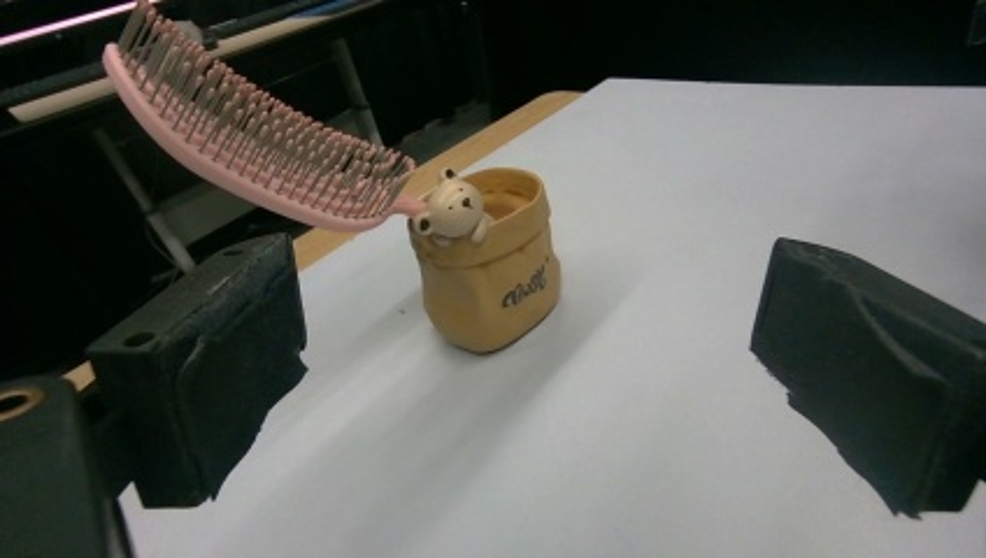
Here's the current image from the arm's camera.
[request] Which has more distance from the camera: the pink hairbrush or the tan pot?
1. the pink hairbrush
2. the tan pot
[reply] 2
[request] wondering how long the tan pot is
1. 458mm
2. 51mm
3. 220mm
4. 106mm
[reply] 4
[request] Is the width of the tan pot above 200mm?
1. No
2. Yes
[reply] 1
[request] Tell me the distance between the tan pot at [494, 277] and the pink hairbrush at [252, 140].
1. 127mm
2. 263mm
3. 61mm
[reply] 1
